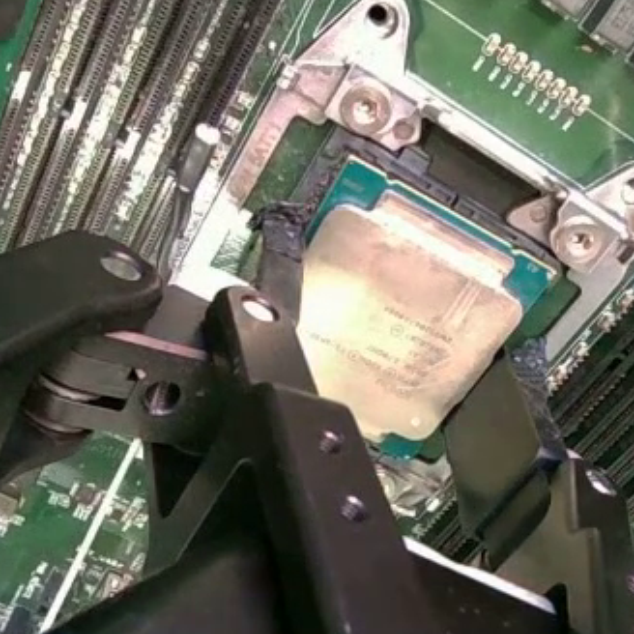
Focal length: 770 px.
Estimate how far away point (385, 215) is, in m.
0.137
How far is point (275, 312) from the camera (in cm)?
11.2
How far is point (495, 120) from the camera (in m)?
0.135
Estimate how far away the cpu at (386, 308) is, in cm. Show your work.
Real size: about 4.2 cm
Edges: (299, 256), (486, 368)
Size in pixels = sqrt((486 - 299)^2 + (368 - 256)^2) = 218 px
Distance from the camera = focal length * real size / size in pixels = 770 * 4.2 / 218 = 14.8 cm
